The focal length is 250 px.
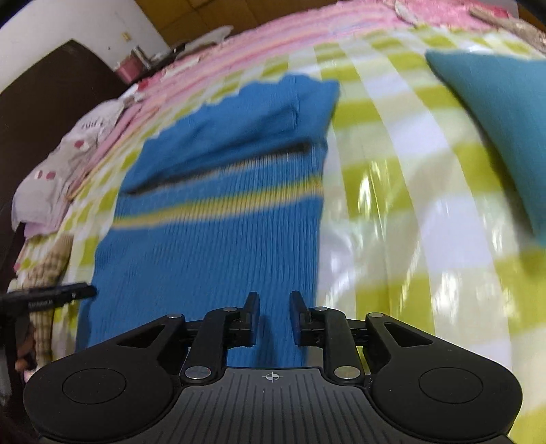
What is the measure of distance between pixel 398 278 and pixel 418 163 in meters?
0.11

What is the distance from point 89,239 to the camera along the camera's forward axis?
1.255 feet

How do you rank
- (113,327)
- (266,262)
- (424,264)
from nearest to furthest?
(424,264)
(266,262)
(113,327)

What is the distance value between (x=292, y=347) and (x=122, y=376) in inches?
5.25

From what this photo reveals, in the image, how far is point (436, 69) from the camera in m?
0.23

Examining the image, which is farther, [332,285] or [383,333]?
[332,285]

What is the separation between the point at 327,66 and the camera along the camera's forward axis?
1.149 feet

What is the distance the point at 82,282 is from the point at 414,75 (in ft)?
1.75

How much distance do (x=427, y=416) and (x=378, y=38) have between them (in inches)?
22.83

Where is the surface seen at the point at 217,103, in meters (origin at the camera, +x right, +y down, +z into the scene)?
(-0.100, -0.238, 0.405)

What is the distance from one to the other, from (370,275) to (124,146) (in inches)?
28.49

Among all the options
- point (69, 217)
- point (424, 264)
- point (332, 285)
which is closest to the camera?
point (424, 264)

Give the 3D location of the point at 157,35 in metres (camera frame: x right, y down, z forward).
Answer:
(-1.079, -1.872, 1.627)

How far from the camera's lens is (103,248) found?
33.3 centimetres

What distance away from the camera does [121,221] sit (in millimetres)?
350

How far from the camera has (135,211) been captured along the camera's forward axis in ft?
1.13

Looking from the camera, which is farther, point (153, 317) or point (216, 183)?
point (216, 183)

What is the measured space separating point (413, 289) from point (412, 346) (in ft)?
0.32

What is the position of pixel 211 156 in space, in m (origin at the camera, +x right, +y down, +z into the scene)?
(-0.077, -0.098, 0.296)

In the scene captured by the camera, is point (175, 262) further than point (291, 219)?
Yes

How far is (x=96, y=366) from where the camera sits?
0.05 meters

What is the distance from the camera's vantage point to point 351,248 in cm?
19.0

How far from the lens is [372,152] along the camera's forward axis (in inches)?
8.74
